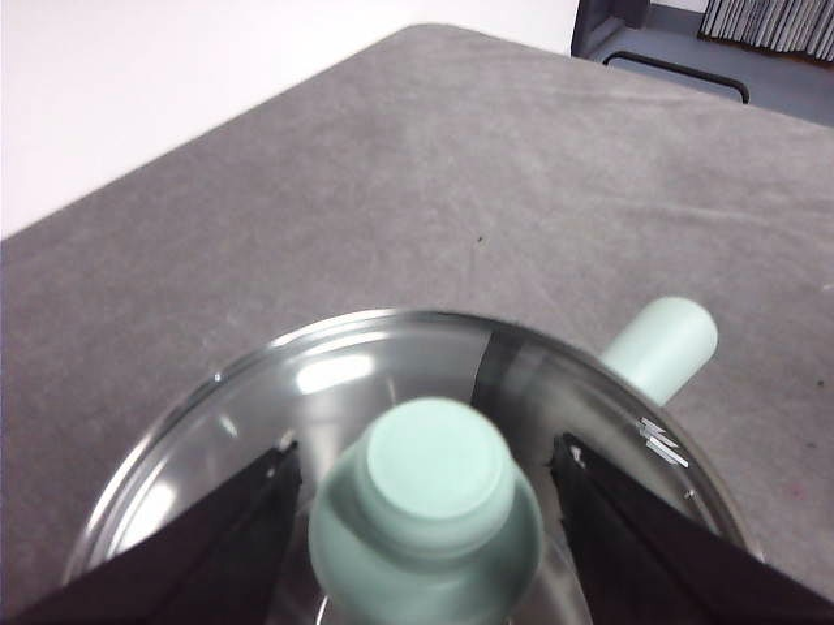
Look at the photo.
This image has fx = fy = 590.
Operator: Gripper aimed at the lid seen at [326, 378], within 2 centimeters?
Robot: no
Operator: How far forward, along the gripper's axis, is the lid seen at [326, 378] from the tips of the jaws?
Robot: Something like 5.8 centimeters.
